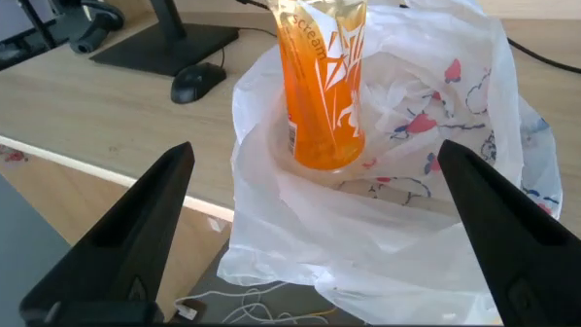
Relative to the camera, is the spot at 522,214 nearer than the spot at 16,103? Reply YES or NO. YES
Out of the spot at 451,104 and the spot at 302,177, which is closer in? The spot at 302,177
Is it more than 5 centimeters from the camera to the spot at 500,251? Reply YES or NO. YES
